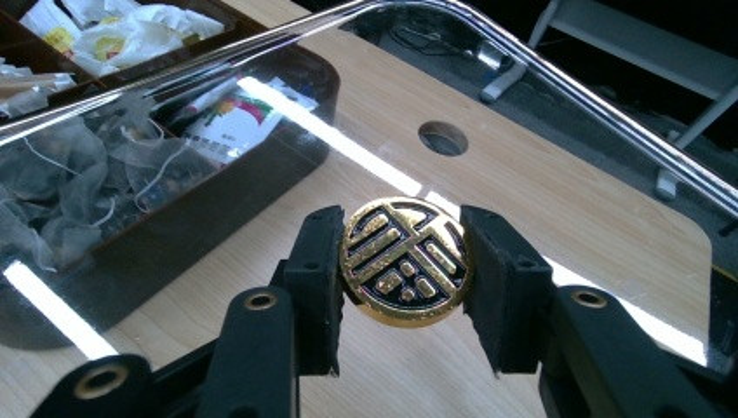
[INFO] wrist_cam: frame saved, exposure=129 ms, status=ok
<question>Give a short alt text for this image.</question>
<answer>Robot gripper holding a clear lid's knob over a table</answer>
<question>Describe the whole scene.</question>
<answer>A black two-fingered gripper holds a round gold-and-black knob on a transparent lid with a shiny metallic rim. Beneath and beside the lid is a dark brown tray with compartments holding mesh-like pouches and small packets. It all sits on a light wood-look table with a round hole in it, and part of a grey floor shows behind.</answer>
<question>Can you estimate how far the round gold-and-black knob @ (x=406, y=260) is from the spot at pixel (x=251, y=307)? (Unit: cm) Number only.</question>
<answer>3.7</answer>
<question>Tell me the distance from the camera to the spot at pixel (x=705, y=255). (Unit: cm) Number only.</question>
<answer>33.4</answer>
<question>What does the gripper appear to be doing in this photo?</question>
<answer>Grasping a lid by its knob</answer>
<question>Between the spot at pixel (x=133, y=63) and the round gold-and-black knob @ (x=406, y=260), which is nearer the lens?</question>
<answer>round gold-and-black knob @ (x=406, y=260)</answer>
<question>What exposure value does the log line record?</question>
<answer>129 ms</answer>
